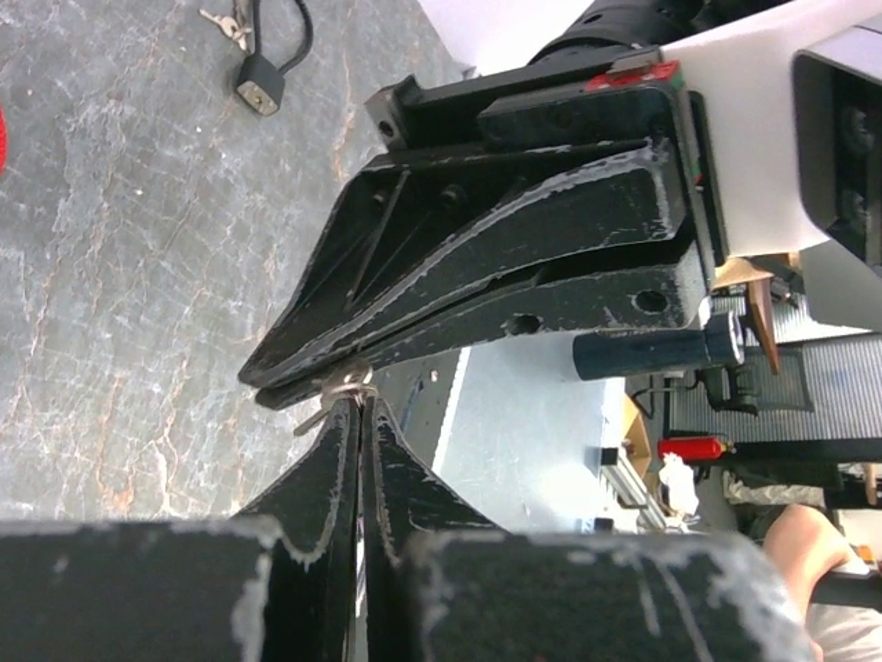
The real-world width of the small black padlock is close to 4cm.
